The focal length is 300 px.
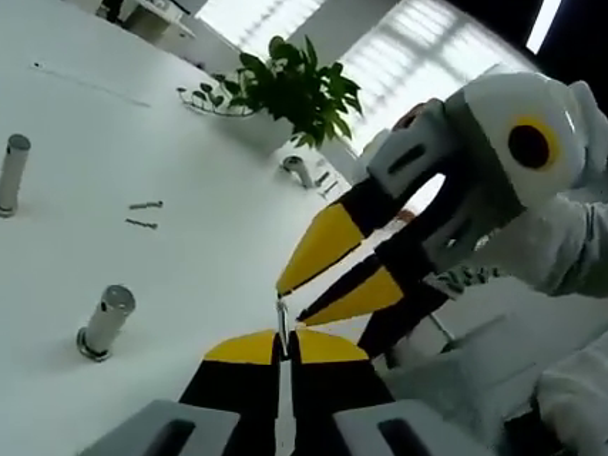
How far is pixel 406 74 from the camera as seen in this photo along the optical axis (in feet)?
7.526

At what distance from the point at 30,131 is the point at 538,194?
0.434 metres

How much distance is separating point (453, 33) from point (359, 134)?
137.9 cm

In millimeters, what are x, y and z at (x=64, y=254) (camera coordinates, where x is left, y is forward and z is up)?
(188, 183, -26)

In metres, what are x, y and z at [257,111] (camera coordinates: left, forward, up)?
(0.130, 0.793, 0.325)

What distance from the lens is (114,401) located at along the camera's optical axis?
0.142 meters

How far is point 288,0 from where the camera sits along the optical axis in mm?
2753

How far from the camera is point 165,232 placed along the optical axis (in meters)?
0.308

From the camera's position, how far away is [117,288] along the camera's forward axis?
14.1 centimetres

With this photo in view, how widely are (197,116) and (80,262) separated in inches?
23.23

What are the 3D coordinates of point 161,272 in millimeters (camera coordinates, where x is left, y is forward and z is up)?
(135, 263, -45)

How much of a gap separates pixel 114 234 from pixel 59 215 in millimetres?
59

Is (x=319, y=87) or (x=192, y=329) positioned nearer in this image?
(x=192, y=329)

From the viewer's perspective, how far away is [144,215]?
298 millimetres

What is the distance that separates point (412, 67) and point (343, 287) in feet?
8.979

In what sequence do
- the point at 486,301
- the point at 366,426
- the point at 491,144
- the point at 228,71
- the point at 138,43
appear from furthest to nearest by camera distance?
the point at 228,71 → the point at 486,301 → the point at 138,43 → the point at 491,144 → the point at 366,426

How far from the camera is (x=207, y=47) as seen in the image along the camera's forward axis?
3.147m

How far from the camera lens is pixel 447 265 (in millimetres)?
144

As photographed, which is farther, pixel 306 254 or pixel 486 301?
pixel 486 301

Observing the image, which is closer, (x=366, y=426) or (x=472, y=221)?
(x=366, y=426)

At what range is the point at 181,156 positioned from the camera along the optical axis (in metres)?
0.469

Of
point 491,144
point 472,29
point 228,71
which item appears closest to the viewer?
point 491,144

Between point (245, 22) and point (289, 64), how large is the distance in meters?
3.008
